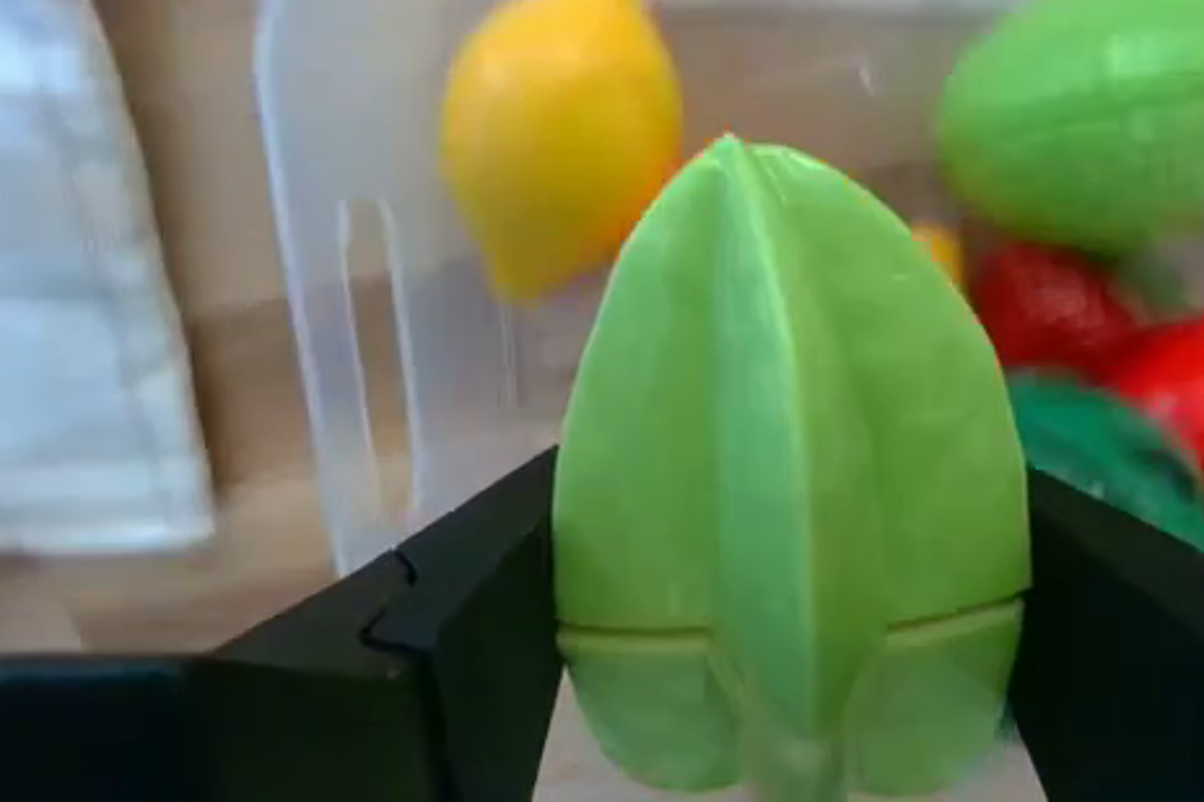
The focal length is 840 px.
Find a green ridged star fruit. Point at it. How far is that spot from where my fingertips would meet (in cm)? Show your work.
Where the fingertips would meet: at (787, 489), depth ~ 11.0 cm
Green ridged star fruit: at (787, 465), depth ~ 7.5 cm
Forward = object depth - fingertip depth = 7.5 - 11.0 = -3.5 cm
Right of the fingertips ~ -0.3 cm
Down from the fingertips ~ -0.8 cm
Total distance = sqrt(forward**2 + right**2 + down**2) = sqrt((-3.5)**2 + (-0.3)**2 + (-0.8)**2) = 3.6 cm
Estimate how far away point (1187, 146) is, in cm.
13.6
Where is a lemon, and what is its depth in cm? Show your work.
Position in the image: (553, 115)
Edges: (446, 180), (676, 71)
Span in the image = sqrt((676 - 446)**2 + (180 - 71)**2) = 255 px
Actual span ~ 4.5 cm
Distance from the camera = focal length * actual span / span in the image = 840 * 4.5 / 255 = 14.8 cm
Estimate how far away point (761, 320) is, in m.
0.075
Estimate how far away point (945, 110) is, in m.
0.154
